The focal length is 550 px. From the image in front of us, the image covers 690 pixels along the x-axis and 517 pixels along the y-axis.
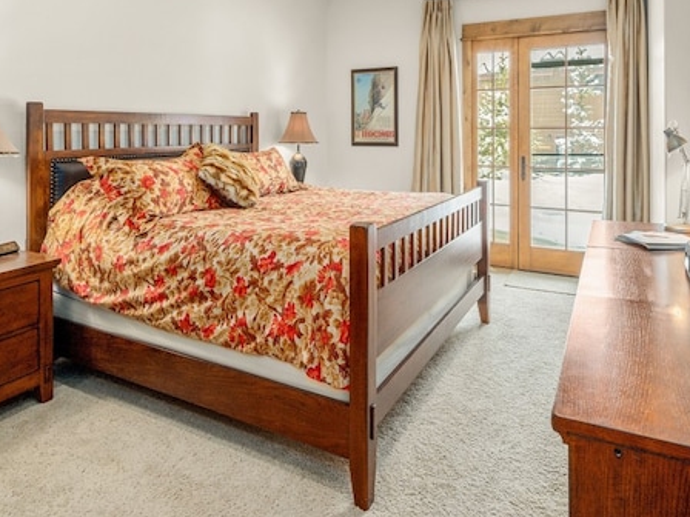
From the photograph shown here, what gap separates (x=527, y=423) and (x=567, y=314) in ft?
5.39

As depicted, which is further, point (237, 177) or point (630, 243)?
point (237, 177)

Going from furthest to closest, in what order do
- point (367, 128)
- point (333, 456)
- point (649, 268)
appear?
1. point (367, 128)
2. point (333, 456)
3. point (649, 268)

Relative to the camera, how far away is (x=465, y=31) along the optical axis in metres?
4.88

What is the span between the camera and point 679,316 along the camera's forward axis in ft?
4.40

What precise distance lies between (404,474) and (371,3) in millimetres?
4587

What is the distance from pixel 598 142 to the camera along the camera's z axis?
4.60 m

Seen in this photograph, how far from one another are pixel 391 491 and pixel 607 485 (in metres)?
1.25

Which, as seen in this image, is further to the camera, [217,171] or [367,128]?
[367,128]

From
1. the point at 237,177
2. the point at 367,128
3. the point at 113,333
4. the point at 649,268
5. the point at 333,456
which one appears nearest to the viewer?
the point at 649,268

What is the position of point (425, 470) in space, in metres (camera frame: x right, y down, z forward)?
(0.31, 0.79, 2.11)

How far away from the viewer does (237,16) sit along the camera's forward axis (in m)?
4.36

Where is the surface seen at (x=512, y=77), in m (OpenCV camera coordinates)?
(1.51, -1.63, 4.83)

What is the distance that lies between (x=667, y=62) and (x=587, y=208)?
2.05 m

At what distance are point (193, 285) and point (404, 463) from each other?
43.3 inches

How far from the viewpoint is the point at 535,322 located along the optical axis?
3.68m

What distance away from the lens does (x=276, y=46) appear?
484 centimetres

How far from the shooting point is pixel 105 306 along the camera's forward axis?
104 inches

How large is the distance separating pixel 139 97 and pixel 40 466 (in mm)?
2316

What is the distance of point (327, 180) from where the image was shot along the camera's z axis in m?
5.70

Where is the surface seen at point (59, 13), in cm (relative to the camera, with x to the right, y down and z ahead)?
(-160, -138, 309)

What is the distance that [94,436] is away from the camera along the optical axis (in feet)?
7.97

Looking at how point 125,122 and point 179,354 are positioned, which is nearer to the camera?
point 179,354
